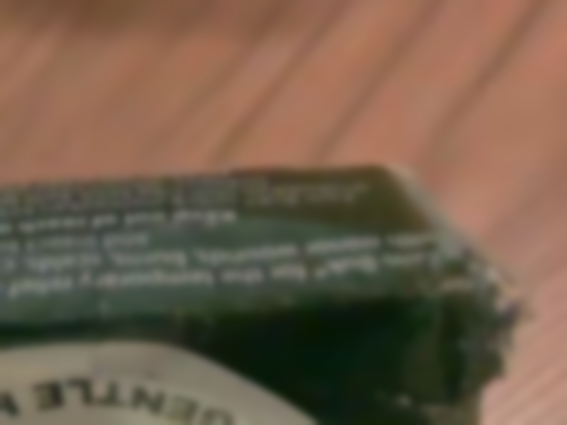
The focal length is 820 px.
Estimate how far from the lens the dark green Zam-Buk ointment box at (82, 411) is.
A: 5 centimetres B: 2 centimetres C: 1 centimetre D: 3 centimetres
A
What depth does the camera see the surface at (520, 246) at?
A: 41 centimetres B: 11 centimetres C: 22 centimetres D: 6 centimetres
C
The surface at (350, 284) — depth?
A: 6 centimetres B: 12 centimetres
A
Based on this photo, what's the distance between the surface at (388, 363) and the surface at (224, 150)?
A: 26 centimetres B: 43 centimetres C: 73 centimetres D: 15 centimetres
D
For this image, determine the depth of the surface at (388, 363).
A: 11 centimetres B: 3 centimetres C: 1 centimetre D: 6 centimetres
D
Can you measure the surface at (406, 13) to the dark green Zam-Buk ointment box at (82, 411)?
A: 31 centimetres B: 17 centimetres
B
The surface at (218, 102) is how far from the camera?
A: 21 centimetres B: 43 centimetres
A
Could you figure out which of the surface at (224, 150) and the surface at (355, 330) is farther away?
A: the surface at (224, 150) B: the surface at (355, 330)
A
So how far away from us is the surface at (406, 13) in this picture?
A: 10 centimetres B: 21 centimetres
B
